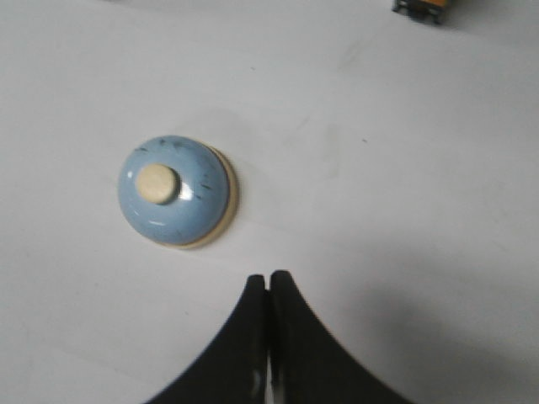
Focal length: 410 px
**Question:** To grasp the bell seen at column 174, row 192, what opening width is needed?
A: 6.5 centimetres
B: 13.1 centimetres
**Answer:** A

